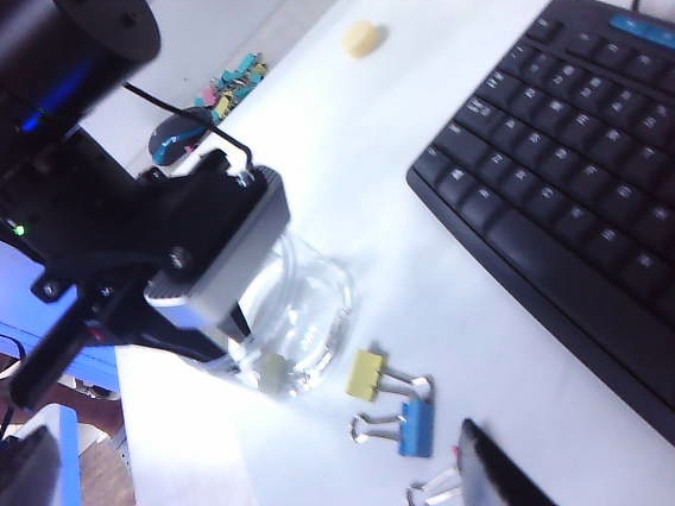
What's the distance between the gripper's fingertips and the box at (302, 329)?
Roughly 26.5 cm.
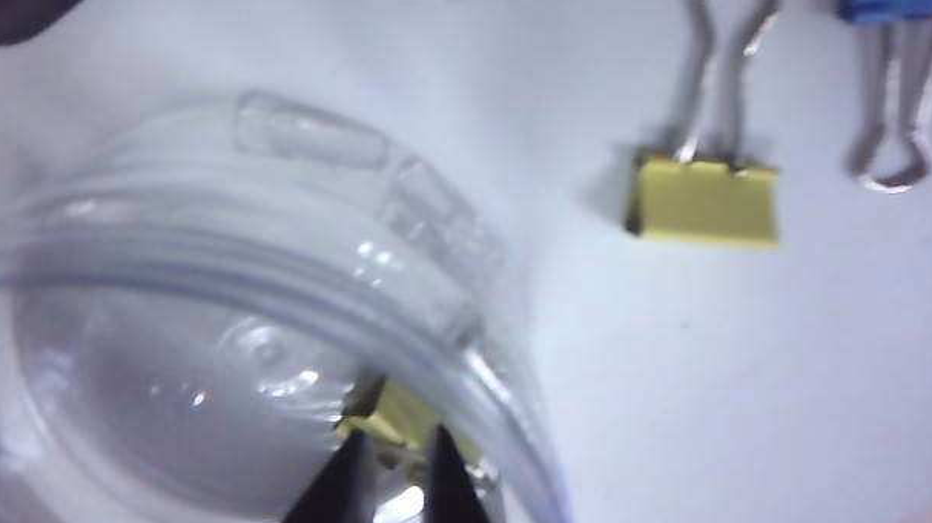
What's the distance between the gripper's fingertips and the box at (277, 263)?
Roughly 5.0 cm.
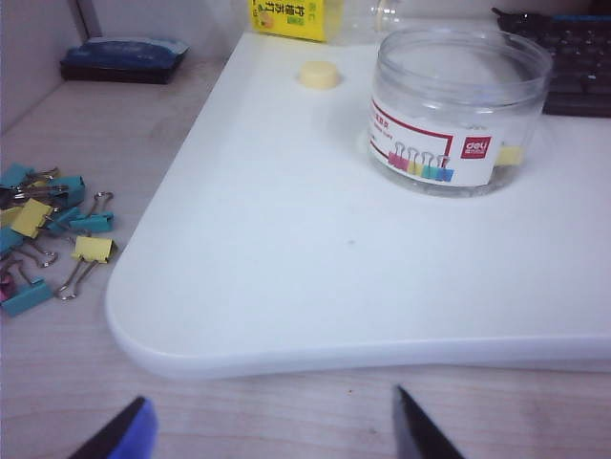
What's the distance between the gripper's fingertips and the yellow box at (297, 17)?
Roughly 42.5 cm.
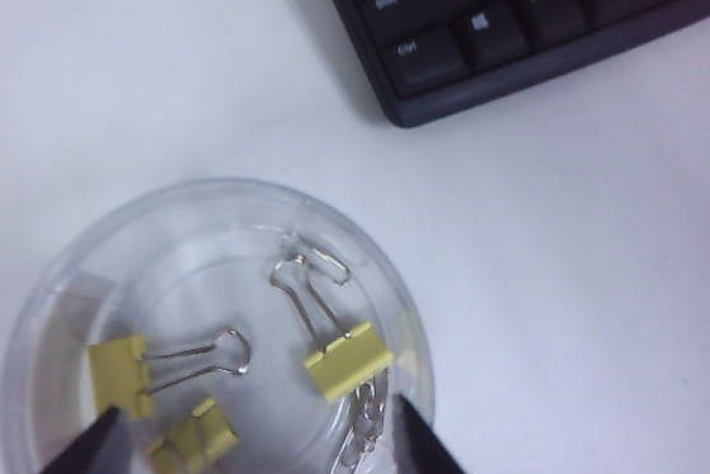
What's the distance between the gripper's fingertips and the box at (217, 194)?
Roughly 12.1 cm.
